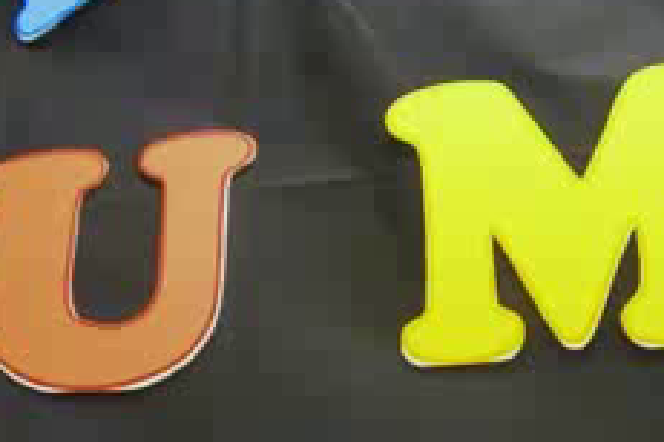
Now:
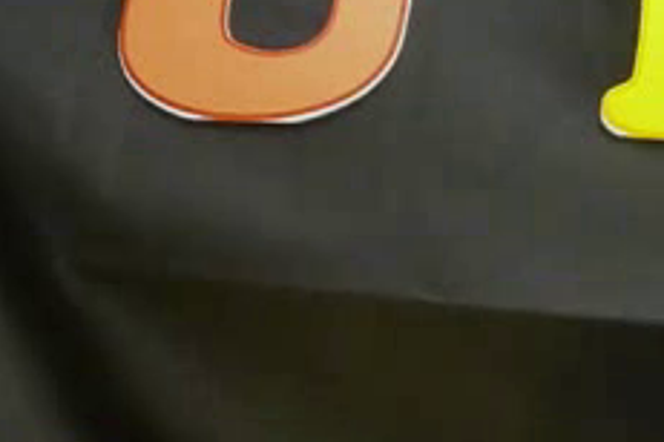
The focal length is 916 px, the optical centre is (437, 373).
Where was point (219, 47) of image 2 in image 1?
[66, 323]
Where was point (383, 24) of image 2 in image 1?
[204, 287]
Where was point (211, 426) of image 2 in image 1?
out of view
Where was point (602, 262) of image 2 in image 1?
out of view
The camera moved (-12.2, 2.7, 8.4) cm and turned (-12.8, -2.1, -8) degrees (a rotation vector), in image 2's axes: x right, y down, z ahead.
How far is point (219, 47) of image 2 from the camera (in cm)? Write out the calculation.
Same point in image 1: (66, 323)
Lens distortion: too large to triangulate
Estimated depth ≈ 76.5 cm
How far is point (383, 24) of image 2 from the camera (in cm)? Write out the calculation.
Same point in image 1: (204, 287)
Lens distortion: too large to triangulate
Estimated depth ≈ 74.8 cm
